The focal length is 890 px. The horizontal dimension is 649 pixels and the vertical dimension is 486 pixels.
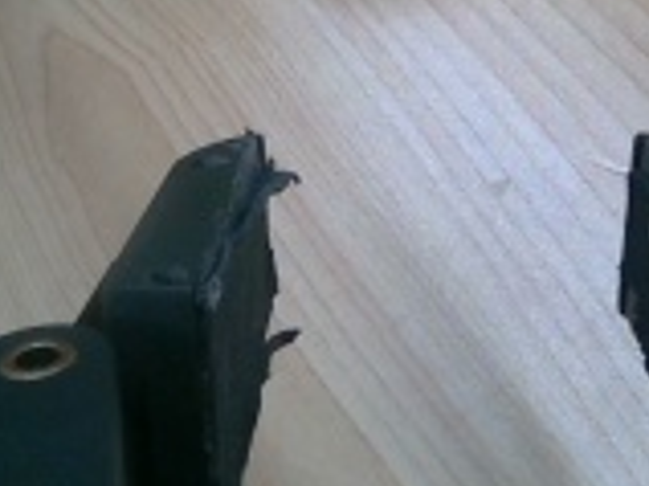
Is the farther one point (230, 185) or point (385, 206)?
point (385, 206)

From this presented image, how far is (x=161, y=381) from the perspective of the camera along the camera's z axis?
7.4 centimetres

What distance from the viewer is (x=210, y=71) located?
19.6 centimetres

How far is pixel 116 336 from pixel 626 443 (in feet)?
0.357

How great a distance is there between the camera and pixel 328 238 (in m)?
0.177

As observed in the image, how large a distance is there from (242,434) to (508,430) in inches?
3.35

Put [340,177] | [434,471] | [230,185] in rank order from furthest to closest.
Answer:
[340,177] > [434,471] > [230,185]

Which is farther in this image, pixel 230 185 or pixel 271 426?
pixel 271 426

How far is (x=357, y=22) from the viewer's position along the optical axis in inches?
7.64

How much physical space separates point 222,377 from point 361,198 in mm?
105

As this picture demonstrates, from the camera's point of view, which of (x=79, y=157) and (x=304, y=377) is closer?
(x=304, y=377)

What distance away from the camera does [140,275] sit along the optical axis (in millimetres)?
74

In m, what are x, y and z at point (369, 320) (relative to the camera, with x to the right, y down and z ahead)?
(0.009, 0.014, 0.169)

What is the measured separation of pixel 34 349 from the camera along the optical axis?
0.072 metres

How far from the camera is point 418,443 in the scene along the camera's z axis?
0.160 metres

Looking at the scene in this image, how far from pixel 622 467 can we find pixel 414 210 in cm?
6.0

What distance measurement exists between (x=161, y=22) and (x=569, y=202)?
0.330ft

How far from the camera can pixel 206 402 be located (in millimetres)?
74

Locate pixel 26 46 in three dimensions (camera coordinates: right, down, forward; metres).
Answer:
(-0.069, -0.046, 0.207)

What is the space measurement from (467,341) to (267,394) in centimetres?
3.8

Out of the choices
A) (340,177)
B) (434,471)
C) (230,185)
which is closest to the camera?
(230,185)

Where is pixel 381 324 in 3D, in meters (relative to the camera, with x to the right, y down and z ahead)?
(0.011, 0.015, 0.168)

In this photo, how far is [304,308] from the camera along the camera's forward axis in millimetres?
172
